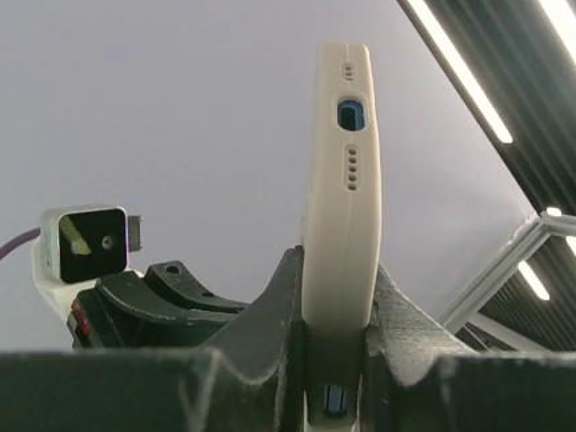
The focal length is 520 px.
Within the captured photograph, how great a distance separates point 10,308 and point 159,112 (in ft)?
1.143

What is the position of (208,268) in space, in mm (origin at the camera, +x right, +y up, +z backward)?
(-123, -82, -838)

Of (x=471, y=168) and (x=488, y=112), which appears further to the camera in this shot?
(x=488, y=112)

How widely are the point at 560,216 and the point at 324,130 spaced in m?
0.935

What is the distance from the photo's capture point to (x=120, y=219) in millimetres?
335

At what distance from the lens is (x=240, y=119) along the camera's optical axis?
0.821 metres

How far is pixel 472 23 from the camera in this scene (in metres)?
2.558

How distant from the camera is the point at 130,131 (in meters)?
0.786

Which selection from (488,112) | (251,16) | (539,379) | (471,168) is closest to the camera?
(539,379)

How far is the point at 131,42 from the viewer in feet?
2.533

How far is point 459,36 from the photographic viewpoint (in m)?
2.746

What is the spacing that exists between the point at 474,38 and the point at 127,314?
2774 millimetres

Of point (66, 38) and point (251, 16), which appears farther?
point (251, 16)

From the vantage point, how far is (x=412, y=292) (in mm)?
924

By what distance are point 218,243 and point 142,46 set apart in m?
0.315

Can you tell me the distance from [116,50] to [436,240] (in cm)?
60.9

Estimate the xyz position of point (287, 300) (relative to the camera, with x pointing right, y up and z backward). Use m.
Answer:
(0.000, -0.017, -0.103)

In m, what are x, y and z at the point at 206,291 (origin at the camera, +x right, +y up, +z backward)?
(-0.045, -0.042, -0.297)

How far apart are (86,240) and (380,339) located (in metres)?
0.273

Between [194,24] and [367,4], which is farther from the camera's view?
[367,4]

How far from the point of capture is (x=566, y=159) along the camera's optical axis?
2.646 meters

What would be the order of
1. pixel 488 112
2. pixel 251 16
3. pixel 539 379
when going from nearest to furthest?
pixel 539 379 → pixel 251 16 → pixel 488 112

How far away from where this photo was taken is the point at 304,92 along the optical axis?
839 millimetres
